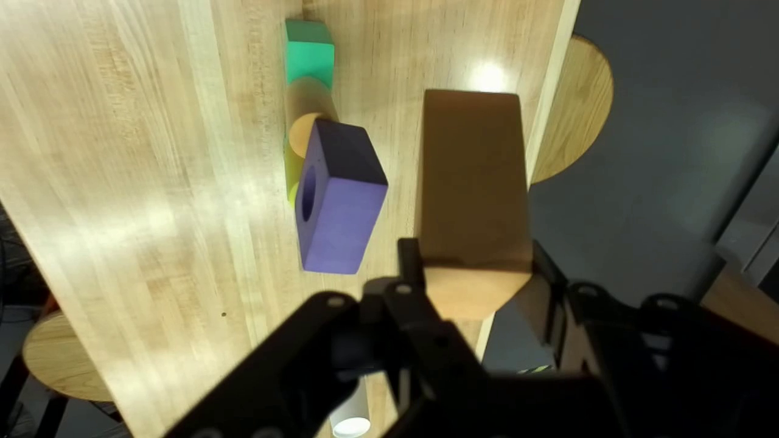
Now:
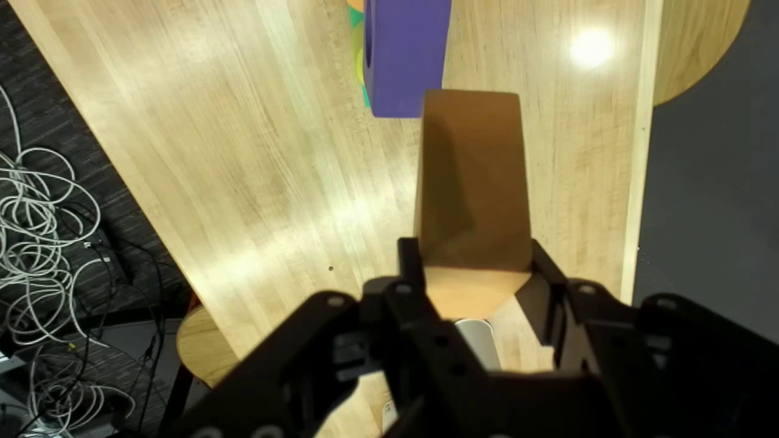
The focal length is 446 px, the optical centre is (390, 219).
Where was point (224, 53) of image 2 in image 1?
[150, 117]
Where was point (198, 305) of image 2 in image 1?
[56, 311]
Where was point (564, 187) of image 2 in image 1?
hidden
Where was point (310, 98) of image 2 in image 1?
[231, 169]
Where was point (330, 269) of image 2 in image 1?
[222, 315]
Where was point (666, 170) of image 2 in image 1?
[530, 218]
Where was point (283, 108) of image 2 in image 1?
[202, 173]
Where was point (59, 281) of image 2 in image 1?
out of view
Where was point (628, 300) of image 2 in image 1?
[481, 355]
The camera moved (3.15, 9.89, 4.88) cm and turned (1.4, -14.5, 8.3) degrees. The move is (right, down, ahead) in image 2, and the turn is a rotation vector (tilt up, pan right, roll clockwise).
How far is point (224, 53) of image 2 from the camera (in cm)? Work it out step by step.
Match in image 1: (150, 117)
Lens distortion: small
Without the rotation = (150, 117) rotated by (-1.4, 14.5, -8.3) degrees = (271, 162)
Shift in y = 162 − 53 = 109 px
Pixels from centre = 162 − 219 = -57 px
Depth = (focal length × move down − pixels from centre × move ahead) / shift = (446 × 9.89 − (-57) × 4.88) / 109 = (4410.94 − (-278.16)) / 109 = 4689.1 / 109 = 43.0 cm
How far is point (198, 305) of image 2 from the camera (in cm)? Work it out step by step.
Match in image 1: (56, 311)
Lens distortion: small
Without the rotation = (56, 311) rotated by (-1.4, 14.5, -8.3) degrees = (220, 343)
Shift in y = 343 − 305 = 38 px
Pixels from centre = 343 − 219 = 124 px
Depth = (focal length × move down − pixels from centre × move ahead) / shift = (446 × 9.89 − 124 × 4.88) / 38 = (4410.94 − 605.12) / 38 = 3805.82 / 38 = 100.2 cm
